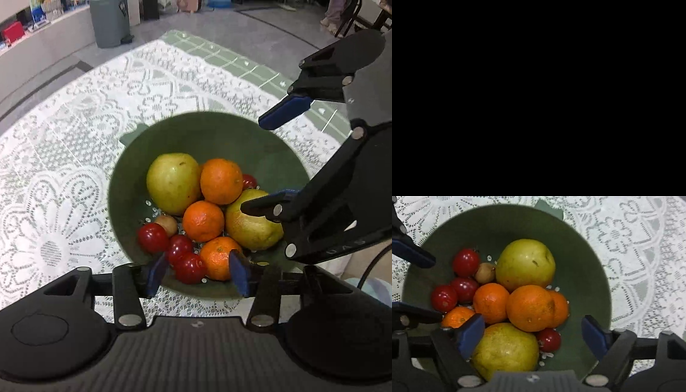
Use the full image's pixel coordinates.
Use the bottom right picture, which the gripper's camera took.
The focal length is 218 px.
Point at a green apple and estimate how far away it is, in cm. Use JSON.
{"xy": [525, 261], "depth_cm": 22.2}
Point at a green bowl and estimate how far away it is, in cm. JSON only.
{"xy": [493, 225], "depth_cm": 23.7}
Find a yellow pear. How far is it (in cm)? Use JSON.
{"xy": [505, 352], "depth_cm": 18.6}
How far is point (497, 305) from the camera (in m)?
0.216
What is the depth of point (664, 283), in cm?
31.6
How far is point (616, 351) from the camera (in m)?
0.074
